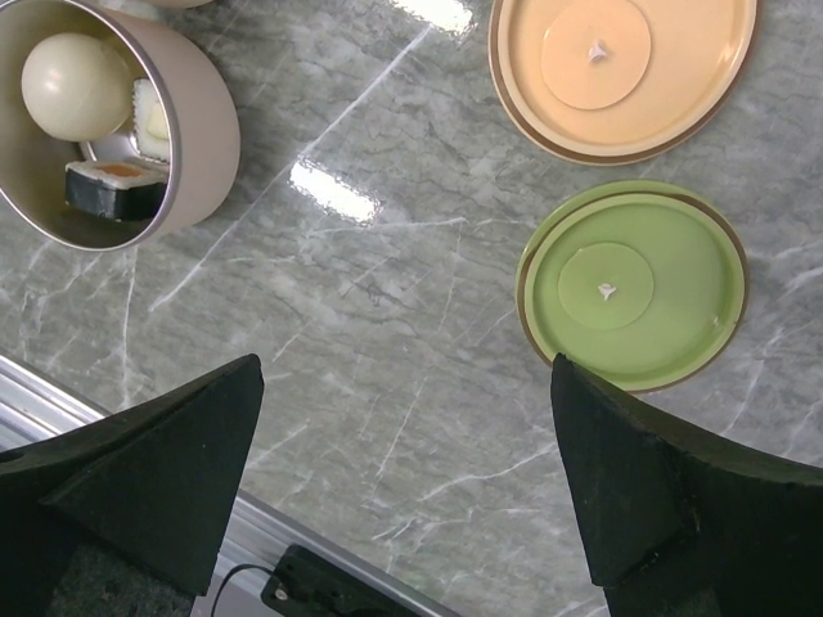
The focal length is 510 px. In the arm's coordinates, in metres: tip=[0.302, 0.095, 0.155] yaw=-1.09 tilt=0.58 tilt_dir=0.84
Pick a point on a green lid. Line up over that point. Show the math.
Green lid: at (633, 279)
Going straight down, the gripper lands at: (472, 254)
Offset right in the picture ~ 0.084 m
Offset up in the picture ~ -0.005 m
Picture right, in the arm's axes = (cos(yaw), sin(yaw)) = (cos(-1.09), sin(-1.09)) = (0.462, -0.887)
Picture up, in the arm's axes = (-sin(yaw), cos(yaw)) = (0.887, 0.462)
Move = offset right * picture right + offset up * picture up = 0.084 * (0.462, -0.887) + (-0.005) * (0.887, 0.462) = (0.034, -0.077) m
New position = tip + move = (0.302, 0.095) + (0.034, -0.077) = (0.336, 0.018) m
Length of the move = sqrt(0.034**2 + (-0.077)**2) = 0.084 m
Lined up already (within 0.02 m)? 0.084 >= 0.02, so no
